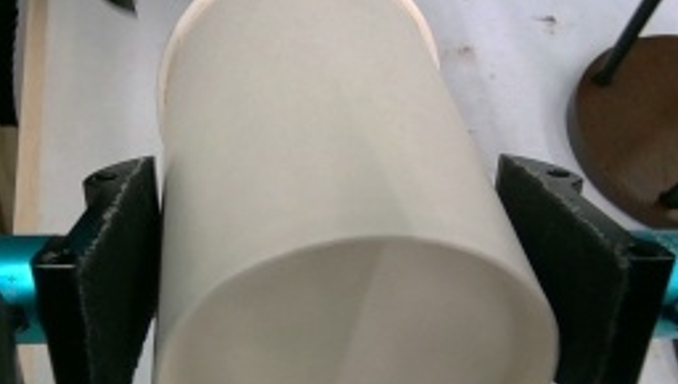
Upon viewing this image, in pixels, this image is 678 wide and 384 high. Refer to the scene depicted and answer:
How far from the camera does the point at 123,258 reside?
0.266 ft

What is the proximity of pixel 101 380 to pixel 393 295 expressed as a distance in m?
0.041

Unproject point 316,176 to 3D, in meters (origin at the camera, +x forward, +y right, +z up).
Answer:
(0.072, -0.003, 0.002)

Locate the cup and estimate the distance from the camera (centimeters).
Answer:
[342, 258], 6.6 centimeters

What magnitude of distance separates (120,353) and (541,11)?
0.296 m

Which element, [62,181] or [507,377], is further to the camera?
[62,181]

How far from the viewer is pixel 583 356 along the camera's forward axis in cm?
8.3

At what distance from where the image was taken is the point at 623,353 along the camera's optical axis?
0.079 m

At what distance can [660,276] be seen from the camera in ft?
0.241

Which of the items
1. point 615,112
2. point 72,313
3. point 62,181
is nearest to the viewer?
point 72,313

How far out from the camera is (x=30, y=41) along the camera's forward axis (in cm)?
29.1

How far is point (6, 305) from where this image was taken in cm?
6.6

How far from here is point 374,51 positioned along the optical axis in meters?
0.095

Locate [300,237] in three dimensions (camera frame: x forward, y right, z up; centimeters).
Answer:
(6.5, -0.4, -0.5)

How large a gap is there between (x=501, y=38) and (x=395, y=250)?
0.860 ft

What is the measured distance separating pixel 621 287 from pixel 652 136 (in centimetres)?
21.4

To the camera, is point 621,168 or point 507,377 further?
point 621,168

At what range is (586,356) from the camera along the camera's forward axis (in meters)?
0.082
